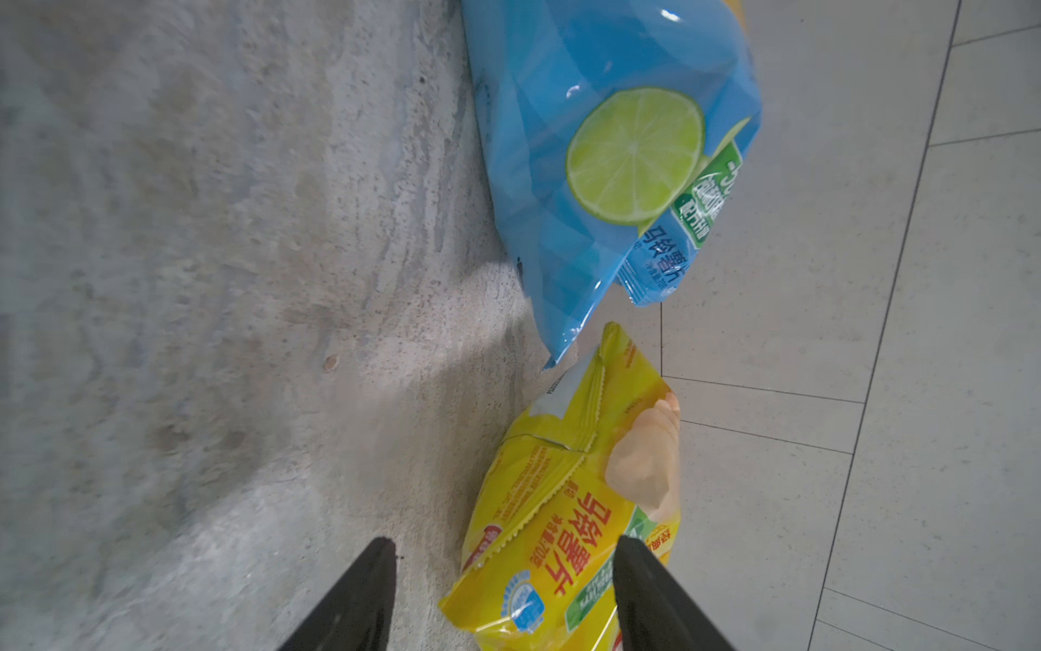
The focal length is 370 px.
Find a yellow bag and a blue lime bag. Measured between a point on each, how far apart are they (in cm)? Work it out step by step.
Yellow bag: at (533, 593), depth ≈ 11.1 cm
Blue lime bag: at (616, 93), depth ≈ 12.8 cm
Offset in the image plane ≈ 15.5 cm
Depth offset = 12.8 - 11.1 = 1.7 cm
Distance = sqrt(offset in the image plane^2 + depth offset^2) = sqrt(15.5^2 + 1.7^2) = 15.6 cm
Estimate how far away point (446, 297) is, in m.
0.159
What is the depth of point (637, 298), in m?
0.217
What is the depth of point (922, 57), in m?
0.165
